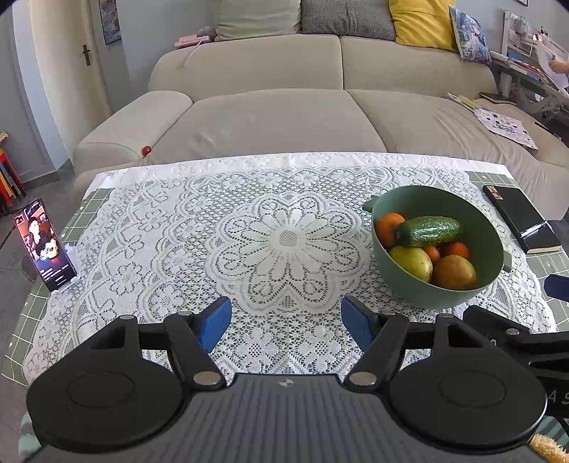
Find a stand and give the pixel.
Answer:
(72,259)

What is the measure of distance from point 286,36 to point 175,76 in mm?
584

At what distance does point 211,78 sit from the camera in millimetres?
1081

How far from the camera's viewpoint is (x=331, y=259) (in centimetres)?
38.4

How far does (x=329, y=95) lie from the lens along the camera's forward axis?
38.08 inches

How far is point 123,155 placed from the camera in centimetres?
71.3

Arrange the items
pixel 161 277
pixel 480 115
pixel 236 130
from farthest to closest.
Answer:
pixel 480 115
pixel 236 130
pixel 161 277

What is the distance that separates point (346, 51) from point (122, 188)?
3.755 feet

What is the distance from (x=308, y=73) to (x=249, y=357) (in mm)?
1209

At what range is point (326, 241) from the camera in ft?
1.348

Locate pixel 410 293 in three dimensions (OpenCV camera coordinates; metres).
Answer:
(0.144, 0.064, 0.279)

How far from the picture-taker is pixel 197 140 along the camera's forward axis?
71.9cm

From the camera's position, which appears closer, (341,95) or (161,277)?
(161,277)

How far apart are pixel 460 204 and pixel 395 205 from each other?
0.366ft

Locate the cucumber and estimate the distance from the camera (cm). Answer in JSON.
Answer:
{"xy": [427, 230], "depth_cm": 29.6}

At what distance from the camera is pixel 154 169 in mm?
621

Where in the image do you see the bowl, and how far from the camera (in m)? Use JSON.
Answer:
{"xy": [491, 235], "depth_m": 0.299}

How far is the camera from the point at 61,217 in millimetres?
1257

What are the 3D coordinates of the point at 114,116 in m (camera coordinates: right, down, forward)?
(-0.686, -0.483, 0.818)

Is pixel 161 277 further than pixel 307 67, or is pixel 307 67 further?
pixel 307 67
